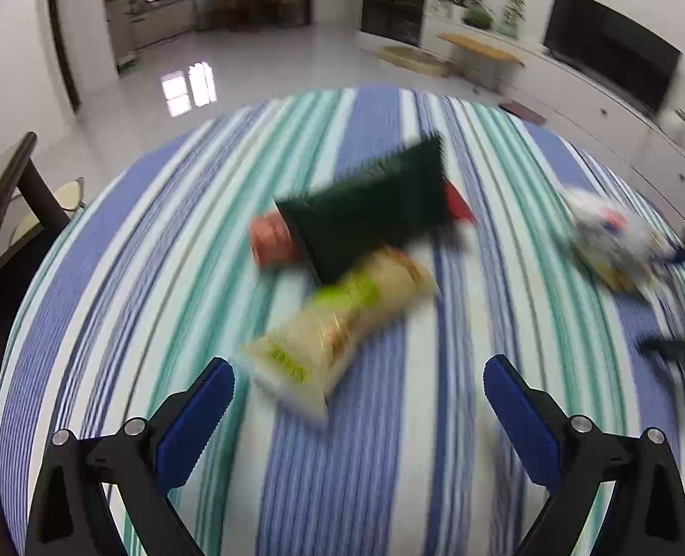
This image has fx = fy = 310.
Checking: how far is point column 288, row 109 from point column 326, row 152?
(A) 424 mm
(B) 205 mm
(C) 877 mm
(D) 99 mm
D
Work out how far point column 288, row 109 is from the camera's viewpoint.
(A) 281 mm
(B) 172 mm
A
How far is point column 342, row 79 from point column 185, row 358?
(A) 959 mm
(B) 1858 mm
B
